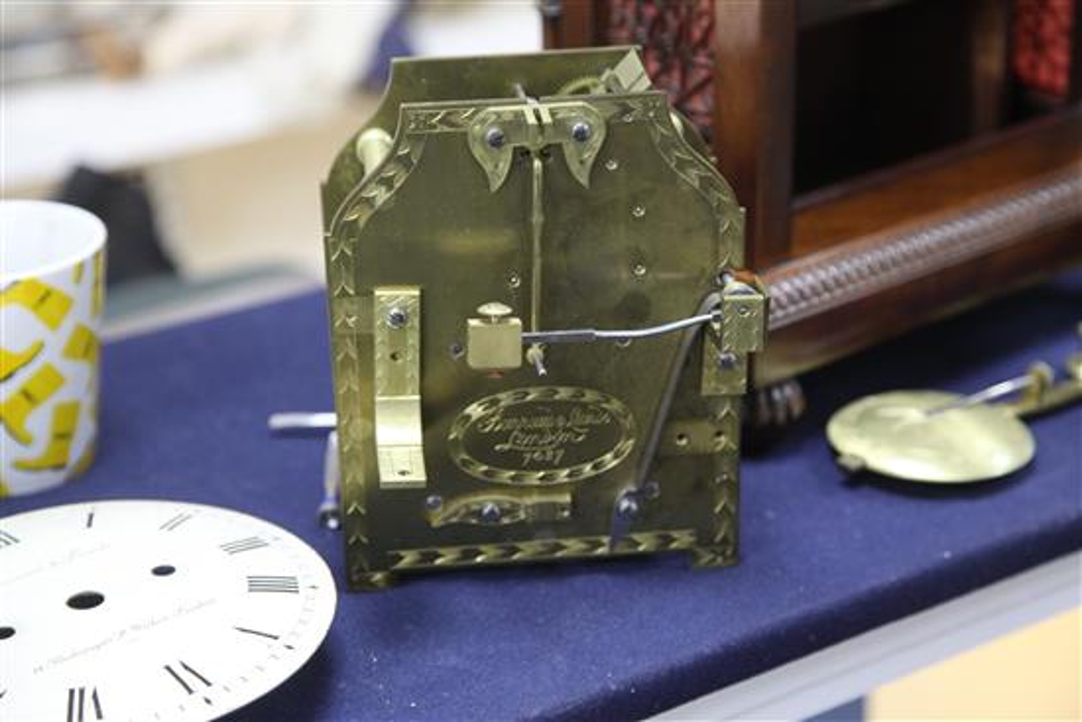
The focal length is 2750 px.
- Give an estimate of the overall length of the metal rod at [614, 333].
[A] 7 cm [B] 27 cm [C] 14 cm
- A
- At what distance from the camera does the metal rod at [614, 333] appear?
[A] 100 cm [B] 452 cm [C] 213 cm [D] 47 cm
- A
